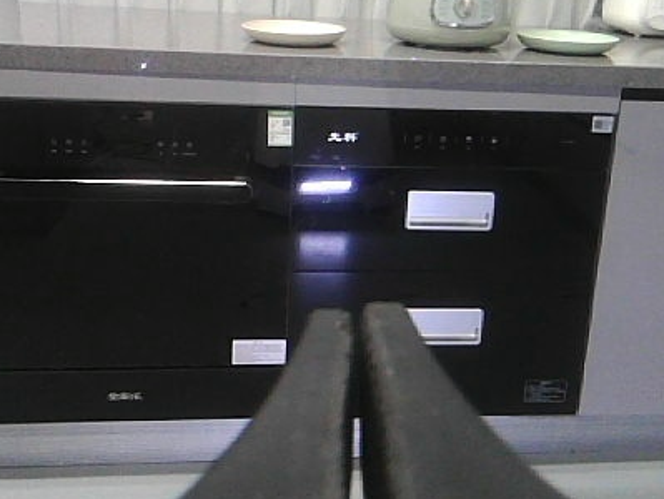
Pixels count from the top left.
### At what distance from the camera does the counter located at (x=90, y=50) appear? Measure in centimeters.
It's roughly 134.0 cm from the lens.

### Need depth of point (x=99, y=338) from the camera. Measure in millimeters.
Looks like 1533 mm.

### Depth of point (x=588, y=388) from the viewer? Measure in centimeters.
Approximately 167.6 cm.

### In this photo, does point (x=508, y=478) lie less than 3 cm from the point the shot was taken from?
No

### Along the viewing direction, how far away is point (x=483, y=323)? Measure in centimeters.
The depth is 160.3 cm.

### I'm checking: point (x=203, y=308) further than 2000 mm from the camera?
No

